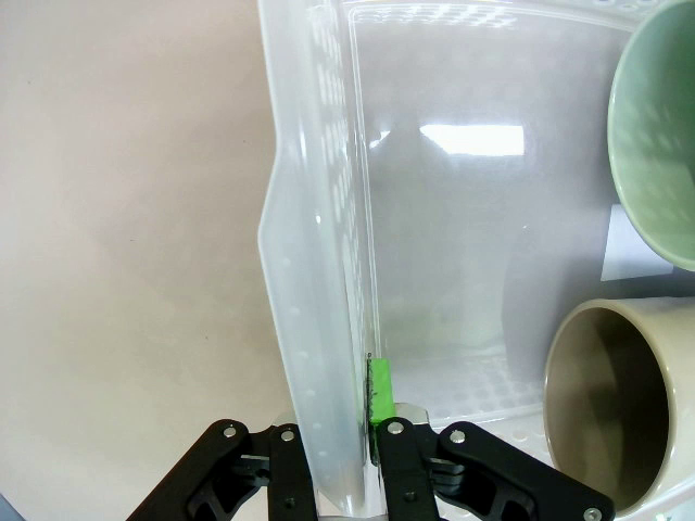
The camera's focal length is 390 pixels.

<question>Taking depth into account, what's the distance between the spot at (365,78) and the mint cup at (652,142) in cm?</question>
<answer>14.6 centimetres.</answer>
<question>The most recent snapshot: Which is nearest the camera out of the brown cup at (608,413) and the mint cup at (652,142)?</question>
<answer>The mint cup.</answer>
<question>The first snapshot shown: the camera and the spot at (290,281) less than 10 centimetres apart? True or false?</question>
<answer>True.</answer>
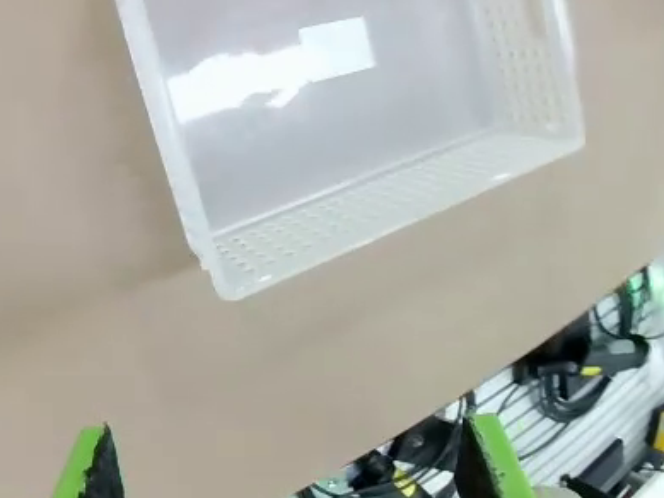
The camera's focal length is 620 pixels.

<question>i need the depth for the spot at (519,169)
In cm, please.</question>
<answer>45.0 centimetres.</answer>
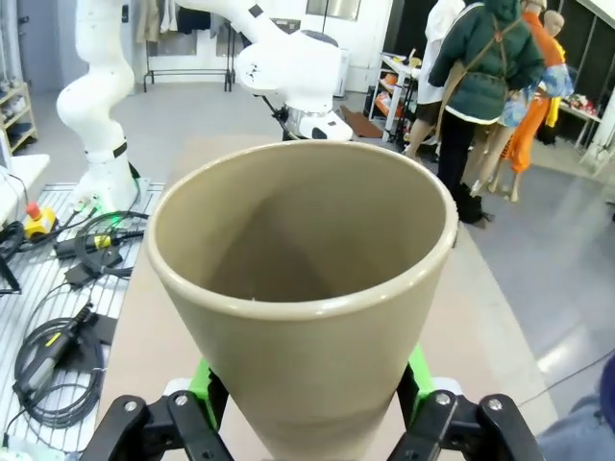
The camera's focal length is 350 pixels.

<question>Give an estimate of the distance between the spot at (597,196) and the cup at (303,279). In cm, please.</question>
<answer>446.2 centimetres.</answer>
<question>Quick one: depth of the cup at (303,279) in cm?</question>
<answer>15.1 centimetres.</answer>
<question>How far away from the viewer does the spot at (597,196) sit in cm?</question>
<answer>306.6 centimetres.</answer>
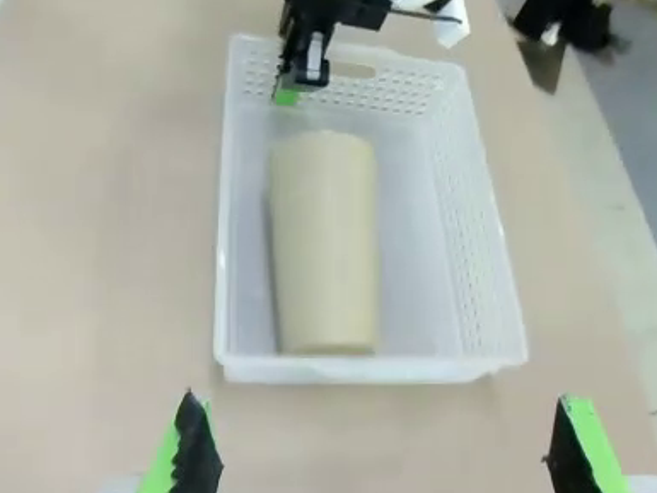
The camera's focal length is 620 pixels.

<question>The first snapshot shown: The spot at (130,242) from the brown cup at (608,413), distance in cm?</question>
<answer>25.9 centimetres.</answer>
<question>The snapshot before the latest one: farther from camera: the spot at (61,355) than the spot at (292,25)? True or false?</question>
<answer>False.</answer>
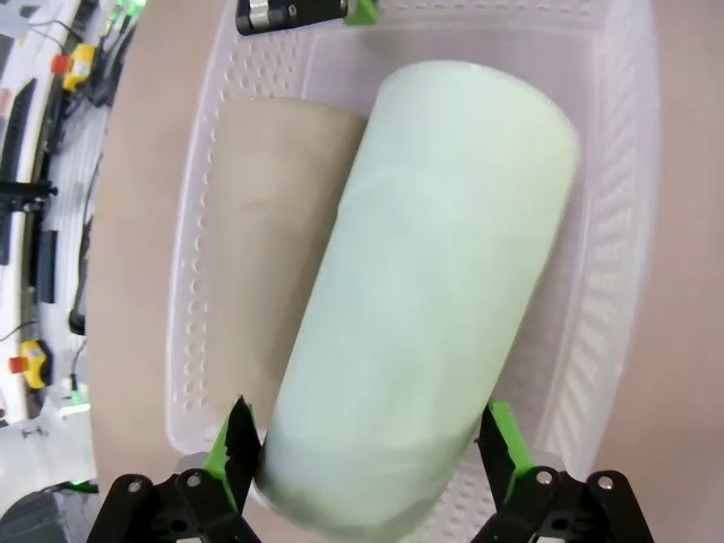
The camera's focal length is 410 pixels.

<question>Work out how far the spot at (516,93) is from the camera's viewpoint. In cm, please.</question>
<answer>9.7 centimetres.</answer>
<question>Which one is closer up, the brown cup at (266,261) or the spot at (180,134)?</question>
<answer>The brown cup at (266,261).</answer>
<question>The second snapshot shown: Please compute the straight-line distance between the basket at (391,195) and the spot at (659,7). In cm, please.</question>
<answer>55.2 centimetres.</answer>
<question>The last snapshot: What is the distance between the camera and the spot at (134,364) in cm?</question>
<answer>33.5 centimetres.</answer>
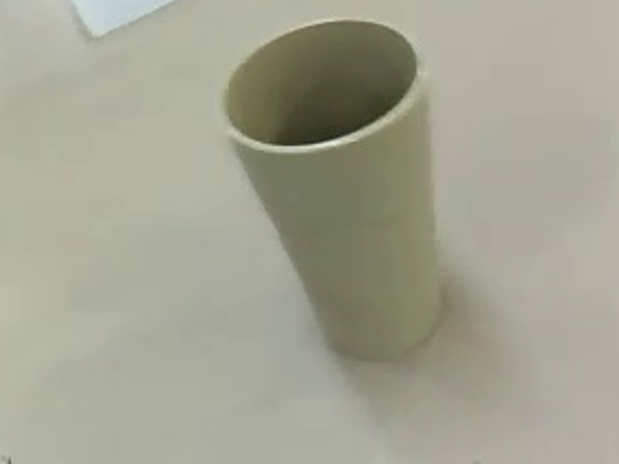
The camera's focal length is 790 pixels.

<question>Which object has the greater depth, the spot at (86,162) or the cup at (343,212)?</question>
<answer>The spot at (86,162).</answer>
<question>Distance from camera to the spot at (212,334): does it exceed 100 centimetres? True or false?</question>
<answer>False.</answer>
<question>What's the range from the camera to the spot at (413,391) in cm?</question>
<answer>38.9 centimetres.</answer>
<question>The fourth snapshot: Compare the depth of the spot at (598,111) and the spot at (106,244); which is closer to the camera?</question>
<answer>The spot at (106,244).</answer>
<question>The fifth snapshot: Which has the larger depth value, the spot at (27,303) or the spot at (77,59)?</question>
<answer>The spot at (27,303).</answer>
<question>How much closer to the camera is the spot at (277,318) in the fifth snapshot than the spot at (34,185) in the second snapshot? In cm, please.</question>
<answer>16.6 centimetres.</answer>
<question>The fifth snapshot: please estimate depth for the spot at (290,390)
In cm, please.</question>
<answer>12.9 centimetres.</answer>
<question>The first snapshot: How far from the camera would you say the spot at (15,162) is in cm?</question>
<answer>14.4 centimetres.</answer>
